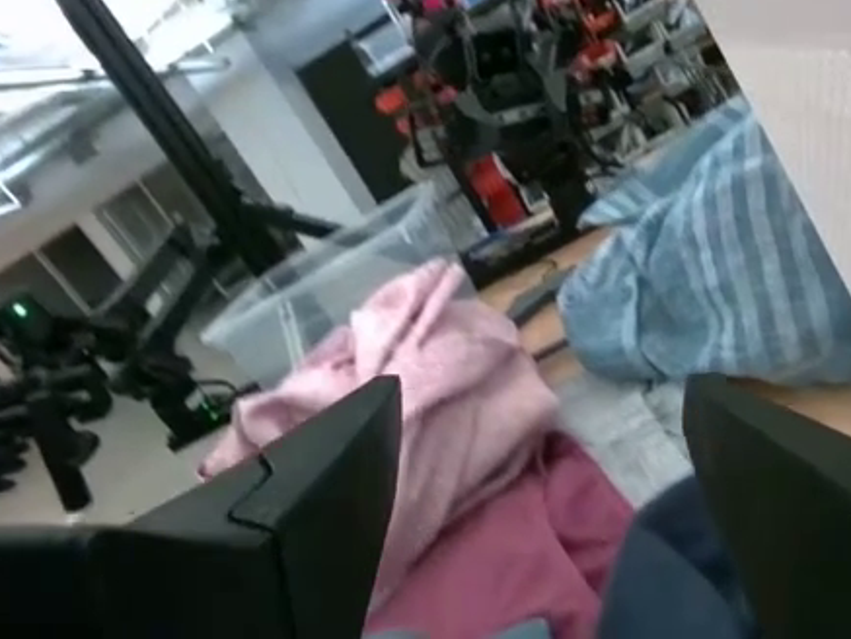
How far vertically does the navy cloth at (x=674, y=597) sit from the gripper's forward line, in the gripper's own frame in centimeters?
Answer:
12.8 down
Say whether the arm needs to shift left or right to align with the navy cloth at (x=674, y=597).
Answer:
right
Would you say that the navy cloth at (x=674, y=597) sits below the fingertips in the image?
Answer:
yes
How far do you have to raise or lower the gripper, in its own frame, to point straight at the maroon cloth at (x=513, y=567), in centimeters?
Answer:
17.3 down
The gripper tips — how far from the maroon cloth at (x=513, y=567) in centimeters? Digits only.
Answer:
22.1
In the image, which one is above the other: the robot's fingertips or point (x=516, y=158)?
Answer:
point (x=516, y=158)
